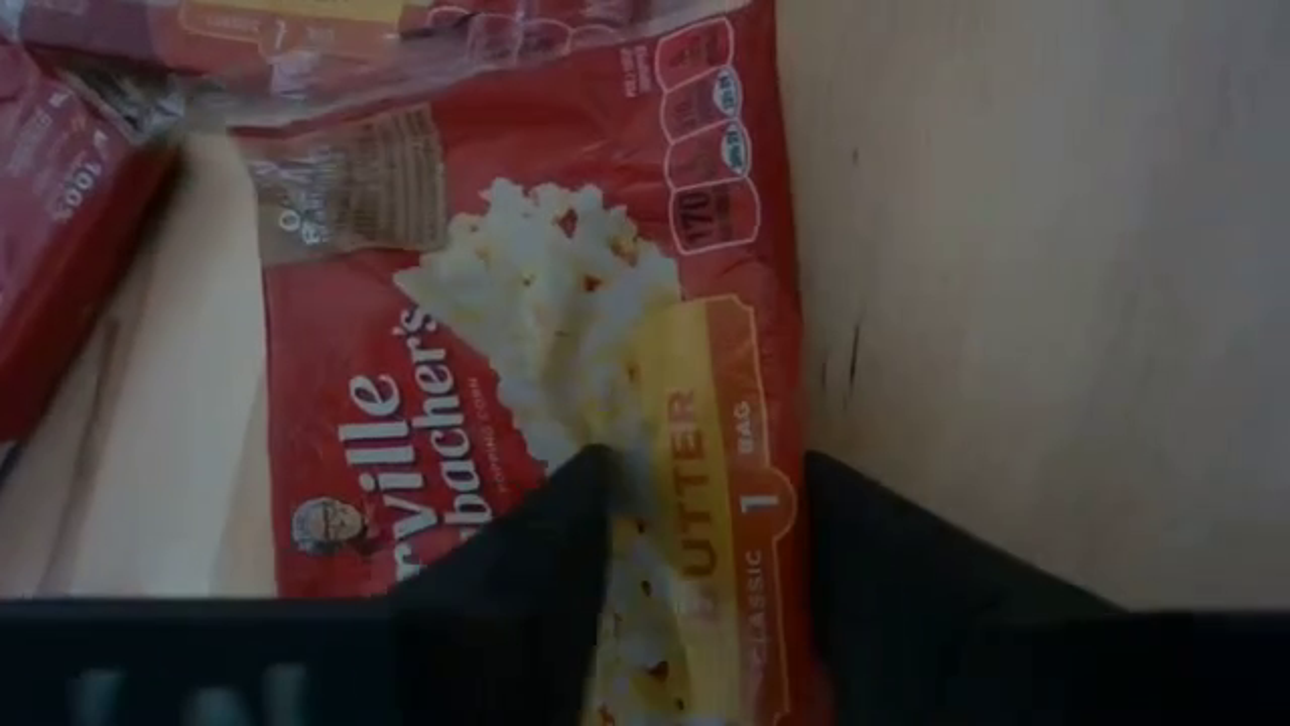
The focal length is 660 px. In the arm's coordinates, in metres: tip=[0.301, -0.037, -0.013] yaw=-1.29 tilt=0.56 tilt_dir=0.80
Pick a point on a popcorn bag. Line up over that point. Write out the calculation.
Popcorn bag: pixel (527, 220)
Going straight down, the gripper lands at: (709, 482)
Gap right in the image ≈ -0.027 m
Gap up in the image ≈ 0.043 m
Image right, in the arm's axes = (cos(yaw), sin(yaw)) = (cos(-1.29), sin(-1.29)) = (0.277, -0.961)
Image up, in the arm's axes = (-sin(yaw), cos(yaw)) = (0.961, 0.277)
Move = gap right · image right + gap up · image up = -0.027 · (0.277, -0.961) + 0.043 · (0.961, 0.277) = (0.034, 0.038) m
New position = tip + move = (0.301, -0.037) + (0.034, 0.038) = (0.335, 0.001) m
Length of the move = √(0.034² + 0.038²) = 0.051 m
Lined up already (within 0.02 m)? 0.051 ≥ 0.02, so no
